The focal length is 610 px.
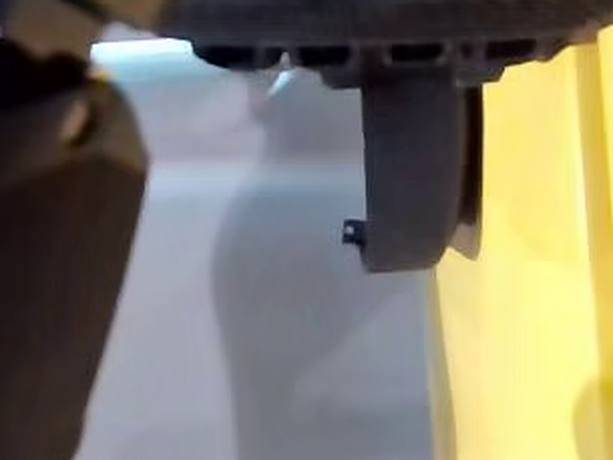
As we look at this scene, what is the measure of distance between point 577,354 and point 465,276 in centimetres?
6.4

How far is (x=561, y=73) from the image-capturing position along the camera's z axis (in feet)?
0.372

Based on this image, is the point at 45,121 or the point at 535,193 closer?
the point at 45,121

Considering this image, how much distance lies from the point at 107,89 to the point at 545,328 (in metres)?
0.108

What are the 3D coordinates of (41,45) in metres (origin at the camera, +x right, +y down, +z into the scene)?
(-0.025, -0.017, 0.056)

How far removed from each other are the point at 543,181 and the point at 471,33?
61mm

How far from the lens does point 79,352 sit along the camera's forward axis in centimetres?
7.2

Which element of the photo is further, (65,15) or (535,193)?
(535,193)

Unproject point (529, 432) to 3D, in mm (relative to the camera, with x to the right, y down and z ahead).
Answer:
(58, 52, 163)

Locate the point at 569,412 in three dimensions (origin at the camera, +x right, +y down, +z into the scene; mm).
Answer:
(55, 38, 132)

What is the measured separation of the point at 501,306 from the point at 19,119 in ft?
0.463

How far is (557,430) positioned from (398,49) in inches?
3.95

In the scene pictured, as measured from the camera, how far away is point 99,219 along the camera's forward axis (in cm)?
6.8

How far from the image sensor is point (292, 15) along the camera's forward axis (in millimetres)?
64

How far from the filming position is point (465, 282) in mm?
188

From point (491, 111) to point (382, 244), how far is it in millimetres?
41

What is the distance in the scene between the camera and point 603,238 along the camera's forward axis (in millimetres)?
110

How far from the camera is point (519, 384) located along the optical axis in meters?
0.161

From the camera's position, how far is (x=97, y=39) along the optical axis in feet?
0.202

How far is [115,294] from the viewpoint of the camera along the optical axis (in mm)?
76

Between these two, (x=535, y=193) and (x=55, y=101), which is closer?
(x=55, y=101)
